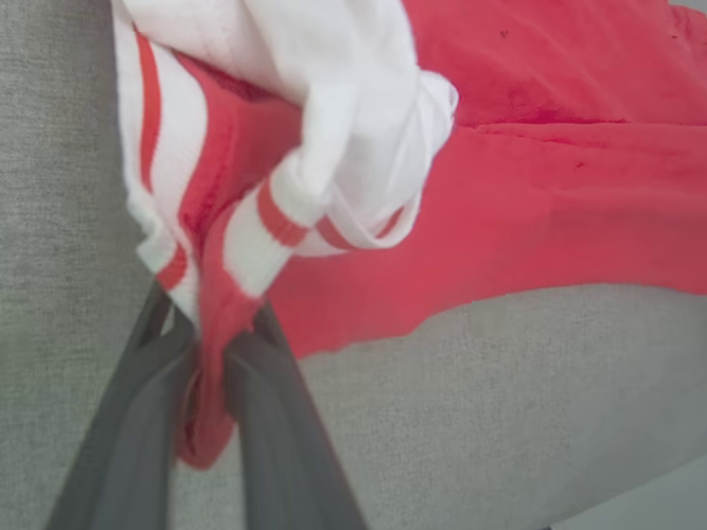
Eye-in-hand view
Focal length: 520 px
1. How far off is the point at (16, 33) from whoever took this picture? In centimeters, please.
Approx. 14.6 centimeters
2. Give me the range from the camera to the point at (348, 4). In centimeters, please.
Approx. 9.1 centimeters
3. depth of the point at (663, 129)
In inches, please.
Approx. 12.7 inches
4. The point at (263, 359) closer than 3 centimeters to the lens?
No
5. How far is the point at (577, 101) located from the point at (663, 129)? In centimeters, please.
Approx. 5.4 centimeters
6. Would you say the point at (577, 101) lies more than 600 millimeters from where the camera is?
No
